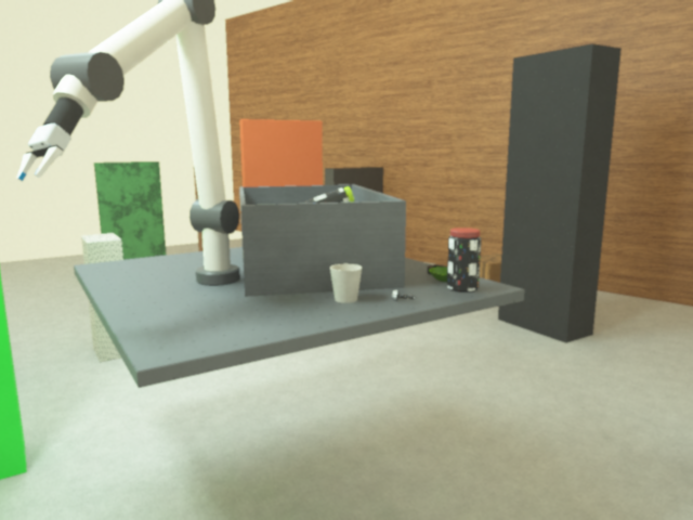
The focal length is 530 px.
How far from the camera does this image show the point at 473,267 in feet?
4.229

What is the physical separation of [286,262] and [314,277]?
7.9 centimetres

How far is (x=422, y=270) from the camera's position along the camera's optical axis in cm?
154.2

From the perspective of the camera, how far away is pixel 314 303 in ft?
3.983

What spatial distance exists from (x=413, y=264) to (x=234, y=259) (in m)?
0.568

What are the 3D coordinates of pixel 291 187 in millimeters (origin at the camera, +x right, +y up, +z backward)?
(-189, 249, -1828)

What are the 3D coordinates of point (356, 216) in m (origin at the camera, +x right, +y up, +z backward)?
(0.025, 0.107, -1.288)

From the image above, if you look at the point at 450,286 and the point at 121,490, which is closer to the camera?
the point at 450,286

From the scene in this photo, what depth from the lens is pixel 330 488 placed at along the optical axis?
1.640m

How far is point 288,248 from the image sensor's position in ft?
4.168

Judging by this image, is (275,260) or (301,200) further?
(301,200)

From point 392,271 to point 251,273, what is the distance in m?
0.349

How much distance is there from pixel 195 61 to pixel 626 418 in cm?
197.4

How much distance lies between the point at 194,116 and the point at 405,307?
0.681 metres

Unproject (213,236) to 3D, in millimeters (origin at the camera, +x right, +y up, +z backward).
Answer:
(-343, 61, -1367)

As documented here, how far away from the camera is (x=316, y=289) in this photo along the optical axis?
1.306 metres

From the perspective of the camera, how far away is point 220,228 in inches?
52.98

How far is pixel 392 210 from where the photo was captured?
130.3 cm

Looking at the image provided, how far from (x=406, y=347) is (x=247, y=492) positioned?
1.354 metres

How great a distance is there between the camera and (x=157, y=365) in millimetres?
870
